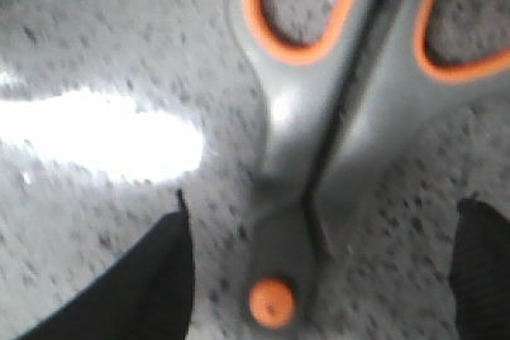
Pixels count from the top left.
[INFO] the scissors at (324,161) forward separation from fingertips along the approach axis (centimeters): 2.6
